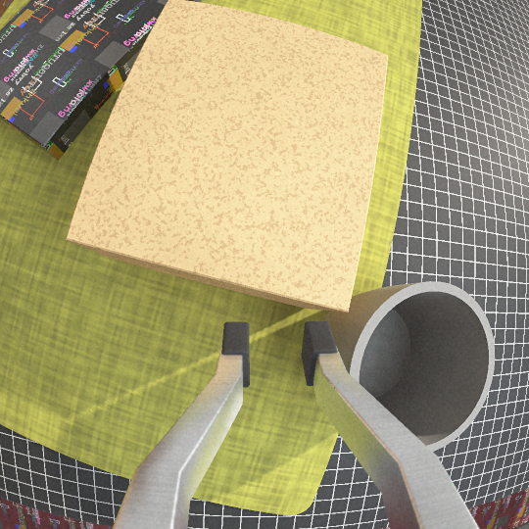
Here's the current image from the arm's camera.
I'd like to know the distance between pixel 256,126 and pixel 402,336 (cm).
17.5 cm

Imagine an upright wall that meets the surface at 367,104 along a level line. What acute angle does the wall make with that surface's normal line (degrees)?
0°

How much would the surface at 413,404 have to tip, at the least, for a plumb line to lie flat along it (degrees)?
4°

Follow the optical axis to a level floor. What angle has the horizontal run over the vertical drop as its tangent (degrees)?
9°

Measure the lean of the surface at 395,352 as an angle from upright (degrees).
90°

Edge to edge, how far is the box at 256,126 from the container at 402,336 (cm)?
0.9 cm

